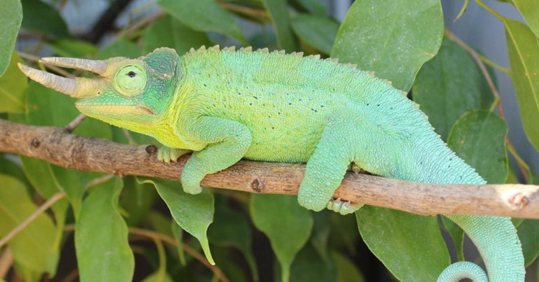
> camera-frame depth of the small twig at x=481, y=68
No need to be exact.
It's roughly 40 cm from the lens.
